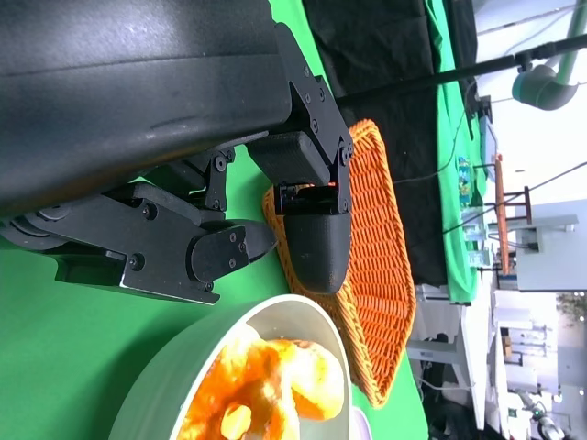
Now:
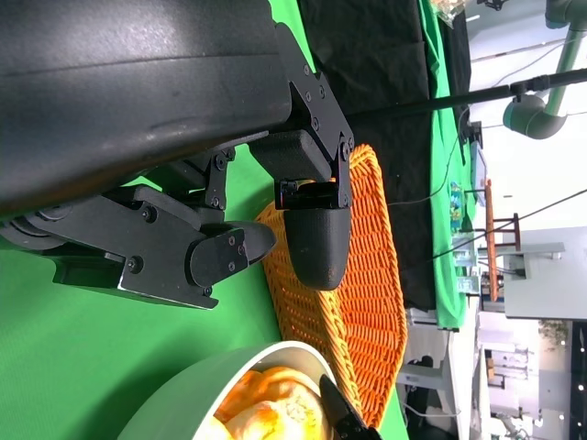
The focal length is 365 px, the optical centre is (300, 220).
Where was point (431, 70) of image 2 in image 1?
[434, 44]
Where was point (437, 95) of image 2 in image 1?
[441, 69]
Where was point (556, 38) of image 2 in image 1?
[568, 3]
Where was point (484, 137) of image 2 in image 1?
[494, 111]
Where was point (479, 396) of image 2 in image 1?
[495, 372]
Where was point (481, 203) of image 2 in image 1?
[492, 179]
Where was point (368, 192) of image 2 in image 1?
[372, 166]
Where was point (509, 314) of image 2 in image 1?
[522, 288]
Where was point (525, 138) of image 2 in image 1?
[535, 111]
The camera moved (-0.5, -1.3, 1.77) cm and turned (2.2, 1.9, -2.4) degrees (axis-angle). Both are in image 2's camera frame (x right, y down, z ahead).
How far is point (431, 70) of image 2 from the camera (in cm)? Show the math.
Same point in image 1: (434, 44)
Lens distortion: small
With the camera's turn undone = (434, 44) rotated by (-2.2, -1.9, 2.4) degrees = (425, 68)
Shift in x = 425 - 431 = -6 px, too small to triangulate
Estimated depth: about 78.5 cm
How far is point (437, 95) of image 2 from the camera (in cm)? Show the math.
Same point in image 1: (441, 69)
Lens distortion: small
With the camera's turn undone = (441, 69) rotated by (-2.2, -1.9, 2.4) degrees = (431, 92)
Shift in x = 431 - 437 = -6 px, too small to triangulate
Estimated depth: about 80.3 cm
